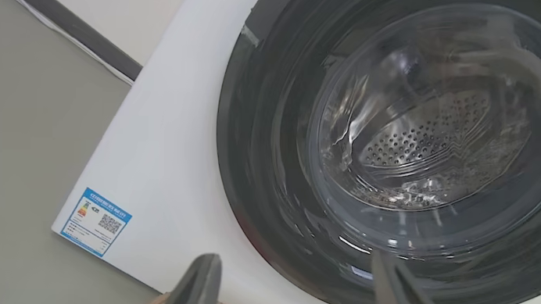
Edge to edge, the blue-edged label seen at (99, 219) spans 68 millimetres.
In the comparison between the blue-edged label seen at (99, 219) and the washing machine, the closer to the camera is the washing machine.
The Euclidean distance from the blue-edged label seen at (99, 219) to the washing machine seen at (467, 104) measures 502 millimetres.
